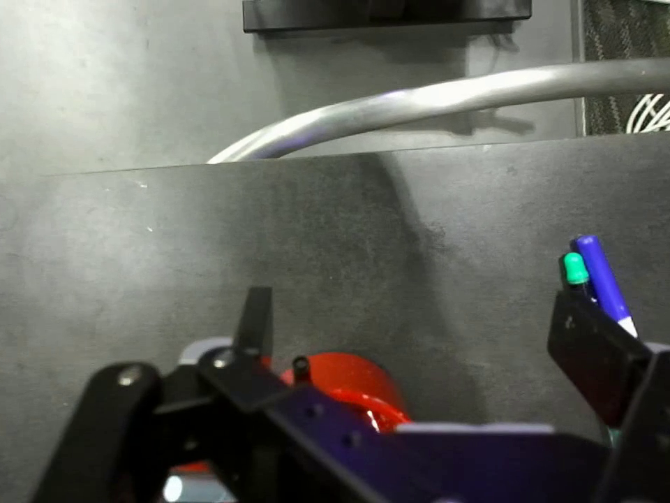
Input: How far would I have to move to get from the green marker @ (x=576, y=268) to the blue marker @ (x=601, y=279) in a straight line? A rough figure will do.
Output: My estimate is 13 mm.
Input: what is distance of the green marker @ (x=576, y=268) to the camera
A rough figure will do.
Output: Maybe 271 mm.
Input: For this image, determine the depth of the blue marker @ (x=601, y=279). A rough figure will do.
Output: Around 268 mm.
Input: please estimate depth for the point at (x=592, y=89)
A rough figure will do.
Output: 356 mm.
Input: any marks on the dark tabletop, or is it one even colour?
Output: It's not even, with cloudy smudges and a few small pale specks.
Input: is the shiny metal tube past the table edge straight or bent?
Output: It's bent into a smooth curve.
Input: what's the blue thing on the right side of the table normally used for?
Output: It looks like a marker, so it's for writing or drawing.
